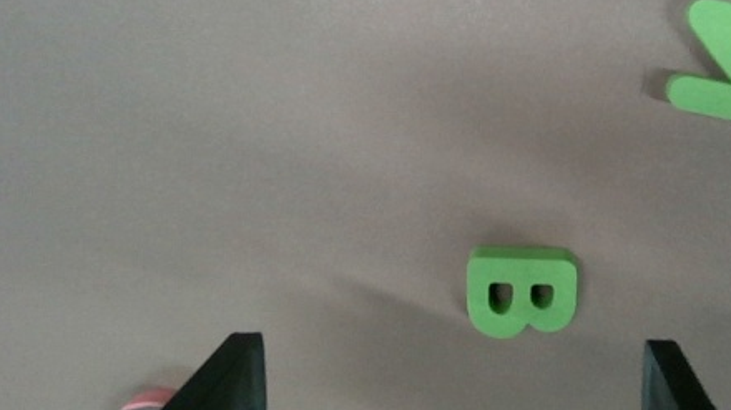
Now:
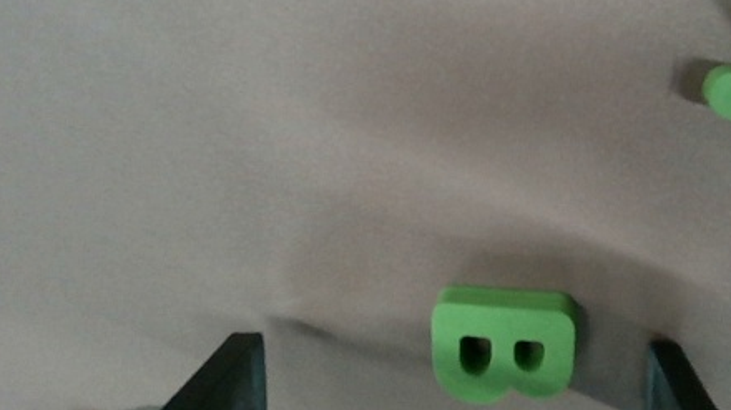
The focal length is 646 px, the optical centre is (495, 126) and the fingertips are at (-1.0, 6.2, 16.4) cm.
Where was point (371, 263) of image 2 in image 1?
[413, 232]
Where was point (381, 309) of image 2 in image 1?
[424, 267]
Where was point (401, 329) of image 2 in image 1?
[440, 282]
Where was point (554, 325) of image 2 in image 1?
[561, 271]
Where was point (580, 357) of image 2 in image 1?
[581, 299]
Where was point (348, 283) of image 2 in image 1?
[397, 246]
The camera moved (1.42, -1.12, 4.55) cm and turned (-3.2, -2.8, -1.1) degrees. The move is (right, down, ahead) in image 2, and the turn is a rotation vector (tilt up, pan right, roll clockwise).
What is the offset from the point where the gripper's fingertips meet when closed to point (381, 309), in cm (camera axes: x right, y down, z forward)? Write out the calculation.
Same point in image 1: (424, 267)
Lens distortion: small
With the camera's turn undone = (424, 267) rotated by (3.2, 2.8, 1.1) degrees = (454, 228)
Parallax in y = 228 − 309 = -81 px
Pixels from centre = 228 − 126 = 102 px
Depth = (focal length × move down − pixels from centre × move ahead) / parallax = (646 × (-1.12) − 102 × 4.55) / (-81) = (-723.52 − 464.1) / (-81) = -1187.62 / (-81) = 14.7 cm
Right of the camera = (x − centre x) × depth / focal length = (381 − 495) × 14.7 / 646 = -2.6 cm
Down from the camera = (y − centre y) × depth / focal length = (309 − 126) × 14.7 / 646 = 4.2 cm
From the fingertips = (right, down, depth) − fingertips = (-2.6, 4.2, 14.7) − (-1.0, 6.2, 16.4) = (-1.6, -2.0, -1.7) cm
Would closing now pinch that exact spot? no
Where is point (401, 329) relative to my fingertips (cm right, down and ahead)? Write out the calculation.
Same point in image 1: (440, 282)
Lens distortion: small
With the camera's turn undone = (440, 282) rotated by (3.2, 2.8, 1.1) degrees = (470, 243)
Parallax in y = 243 − 329 = -86 px
Pixels from centre = 243 − 126 = 117 px
Depth = (focal length × move down − pixels from centre × move ahead) / parallax = (646 × (-1.12) − 117 × 4.55) / (-86) = (-723.52 − 532.35) / (-86) = -1255.87 / (-86) = 14.6 cm
Right of the camera = (x − centre x) × depth / focal length = (401 − 495) × 14.6 / 646 = -2.1 cm
Down from the camera = (y − centre y) × depth / focal length = (329 − 126) × 14.6 / 646 = 4.6 cm
From the fingertips = (right, down, depth) − fingertips = (-2.1, 4.6, 14.6) − (-1.0, 6.2, 16.4) = (-1.1, -1.6, -1.8) cm
Would closing now pinch that exact spot? maybe
